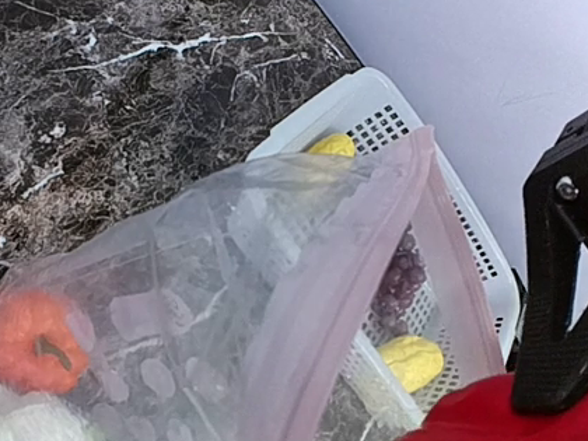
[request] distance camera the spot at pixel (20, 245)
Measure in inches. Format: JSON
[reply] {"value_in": 12.7}
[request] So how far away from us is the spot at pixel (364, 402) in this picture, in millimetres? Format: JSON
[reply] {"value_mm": 467}
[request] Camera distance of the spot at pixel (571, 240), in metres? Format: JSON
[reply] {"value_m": 0.122}
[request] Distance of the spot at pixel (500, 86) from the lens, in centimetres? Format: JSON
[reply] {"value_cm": 64.6}
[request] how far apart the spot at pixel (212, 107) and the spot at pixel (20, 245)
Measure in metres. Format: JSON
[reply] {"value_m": 0.242}
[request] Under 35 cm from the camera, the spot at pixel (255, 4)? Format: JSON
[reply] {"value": false}
